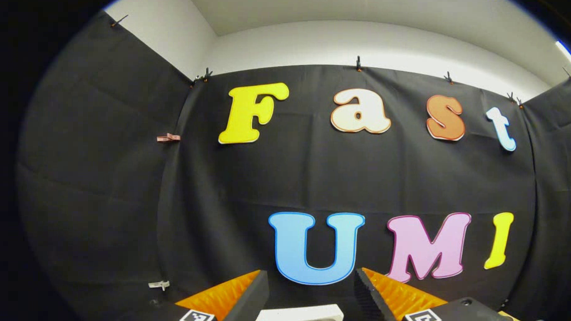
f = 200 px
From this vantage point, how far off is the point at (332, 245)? Close to 24.0 inches.
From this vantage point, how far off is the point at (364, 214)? Close to 24.5 inches.
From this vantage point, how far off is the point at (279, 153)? Close to 29.9 inches.
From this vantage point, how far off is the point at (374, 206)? Close to 24.5 inches.
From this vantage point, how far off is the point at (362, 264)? Close to 22.0 inches.
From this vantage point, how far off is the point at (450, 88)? Close to 26.7 inches.
